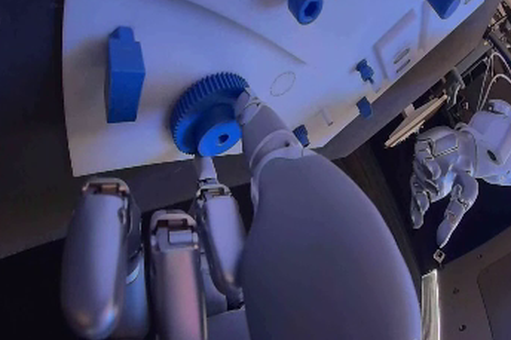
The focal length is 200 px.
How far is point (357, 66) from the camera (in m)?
0.17
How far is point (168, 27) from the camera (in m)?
0.07
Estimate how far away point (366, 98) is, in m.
0.26
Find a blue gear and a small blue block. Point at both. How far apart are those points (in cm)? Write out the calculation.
Blue gear: pixel (202, 121), depth ≈ 11.2 cm
Small blue block: pixel (125, 64), depth ≈ 5.1 cm
Offset across the image ≈ 1.1 cm
Depth offset = 11.2 - 5.1 = 6.1 cm
Distance = sqrt(offset across the image^2 + depth offset^2) = sqrt(1.1^2 + 6.1^2) = 6.2 cm
